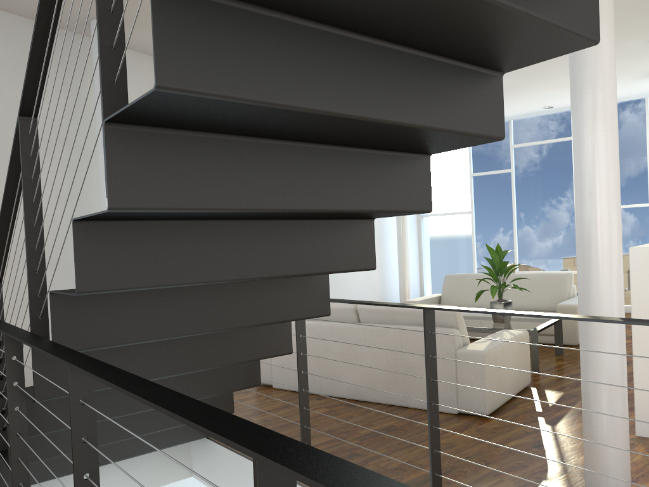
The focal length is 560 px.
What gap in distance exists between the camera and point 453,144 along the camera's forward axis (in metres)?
1.47

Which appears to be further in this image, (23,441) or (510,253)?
(510,253)

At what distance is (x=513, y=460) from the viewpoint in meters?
2.31

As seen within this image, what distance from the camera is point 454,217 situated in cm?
762

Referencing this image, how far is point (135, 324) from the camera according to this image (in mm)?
1568

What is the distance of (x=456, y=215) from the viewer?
24.9ft

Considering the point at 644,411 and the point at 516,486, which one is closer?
the point at 516,486

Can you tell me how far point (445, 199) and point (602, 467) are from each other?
5975 mm

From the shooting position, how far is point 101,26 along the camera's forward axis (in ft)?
3.44

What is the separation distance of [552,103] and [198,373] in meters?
5.56

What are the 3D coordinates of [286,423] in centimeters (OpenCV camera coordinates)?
(-20, 86, 293)

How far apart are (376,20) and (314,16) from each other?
0.40 feet

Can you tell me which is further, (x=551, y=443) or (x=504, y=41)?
(x=551, y=443)

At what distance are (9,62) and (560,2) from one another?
3325mm

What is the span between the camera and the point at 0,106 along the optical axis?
3.32 m

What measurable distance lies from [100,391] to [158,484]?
112cm

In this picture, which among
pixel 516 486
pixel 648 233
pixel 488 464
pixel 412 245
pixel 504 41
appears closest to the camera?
pixel 504 41

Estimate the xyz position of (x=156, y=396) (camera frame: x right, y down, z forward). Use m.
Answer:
(-0.24, 0.20, 0.80)

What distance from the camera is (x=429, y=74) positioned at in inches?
49.2

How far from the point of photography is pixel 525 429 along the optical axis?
8.75 ft

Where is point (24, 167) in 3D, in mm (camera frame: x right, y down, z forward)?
(-868, -261, 1624)

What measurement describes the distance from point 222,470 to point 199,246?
1.67 metres

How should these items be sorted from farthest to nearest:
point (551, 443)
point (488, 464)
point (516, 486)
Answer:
point (551, 443) → point (488, 464) → point (516, 486)
